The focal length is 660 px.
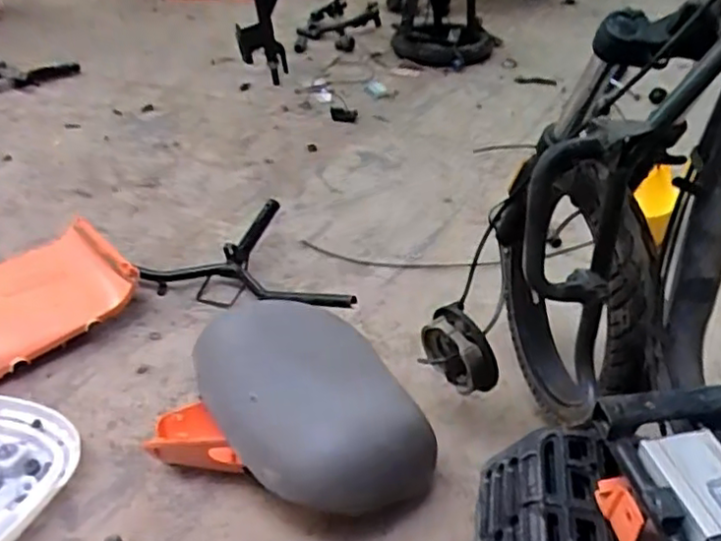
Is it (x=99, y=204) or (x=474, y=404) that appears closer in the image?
(x=474, y=404)

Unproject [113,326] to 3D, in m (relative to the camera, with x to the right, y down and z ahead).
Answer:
(-0.412, 0.093, 1.117)

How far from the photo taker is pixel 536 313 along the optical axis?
97.4 centimetres

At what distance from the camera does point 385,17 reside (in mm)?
2352

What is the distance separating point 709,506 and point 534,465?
0.16m

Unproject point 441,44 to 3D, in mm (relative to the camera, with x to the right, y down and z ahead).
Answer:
(241, -673, 1963)

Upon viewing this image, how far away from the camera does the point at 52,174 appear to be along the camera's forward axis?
1.48m

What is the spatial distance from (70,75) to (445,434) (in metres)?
1.37

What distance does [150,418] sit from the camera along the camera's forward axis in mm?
958

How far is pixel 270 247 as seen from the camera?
128.5 cm

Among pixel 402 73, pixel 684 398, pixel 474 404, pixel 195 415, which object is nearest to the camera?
pixel 684 398

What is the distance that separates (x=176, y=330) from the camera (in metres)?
1.11

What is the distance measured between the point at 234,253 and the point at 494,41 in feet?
4.55

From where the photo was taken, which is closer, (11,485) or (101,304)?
(11,485)

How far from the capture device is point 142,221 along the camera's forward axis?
1.35 metres

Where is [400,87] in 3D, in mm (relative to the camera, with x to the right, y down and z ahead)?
(121, -548, 1972)

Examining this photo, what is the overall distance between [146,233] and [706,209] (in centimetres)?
104.8

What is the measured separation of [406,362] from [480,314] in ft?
0.69

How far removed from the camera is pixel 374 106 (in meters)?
1.77

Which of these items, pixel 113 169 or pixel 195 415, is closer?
pixel 195 415

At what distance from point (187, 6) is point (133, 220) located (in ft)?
2.99

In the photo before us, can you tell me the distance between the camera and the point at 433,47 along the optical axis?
6.385 feet

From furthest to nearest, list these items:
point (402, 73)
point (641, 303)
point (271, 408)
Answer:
point (402, 73) → point (271, 408) → point (641, 303)
